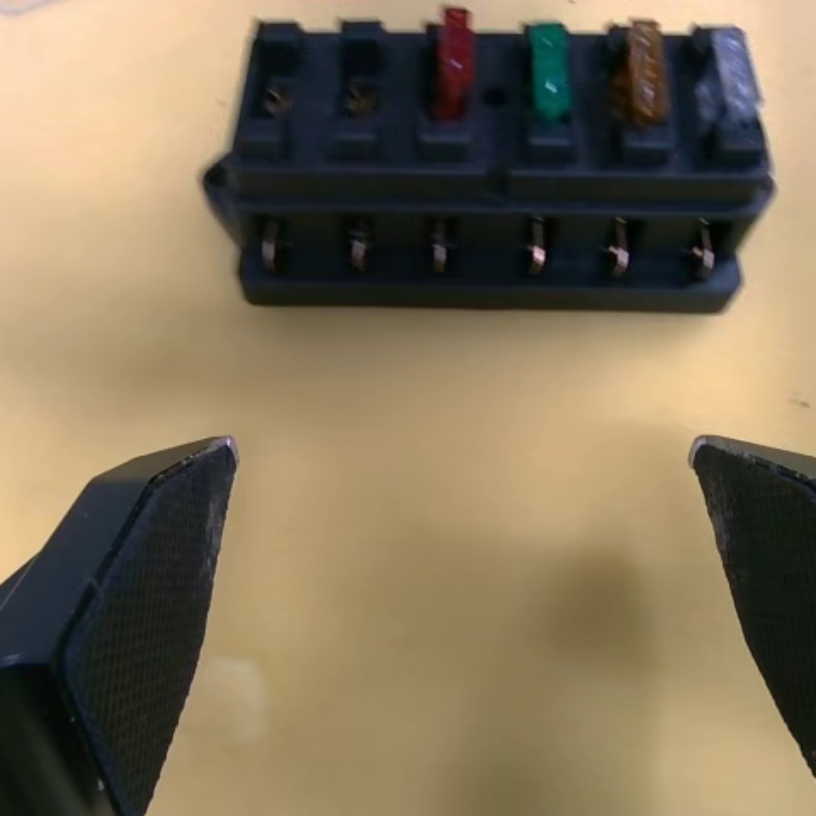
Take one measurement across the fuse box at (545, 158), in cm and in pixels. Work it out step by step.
True size ≈ 8.8 cm
Opposite edges: (230, 153), (769, 163)
Size in the image = √((769 - 230)² + (163 - 153)²) = 539 px
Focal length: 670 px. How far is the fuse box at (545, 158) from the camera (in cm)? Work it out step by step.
Depth = focal length × true size / size in the image = 670 × 8.8 / 539 = 10.9 cm
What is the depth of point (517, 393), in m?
0.122
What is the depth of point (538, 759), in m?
0.096
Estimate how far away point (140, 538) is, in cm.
6.7
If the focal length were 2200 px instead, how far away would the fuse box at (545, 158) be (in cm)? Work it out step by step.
Depth = focal length × true size / size in the image = 2200 × 8.8 / 539 = 35.9 cm
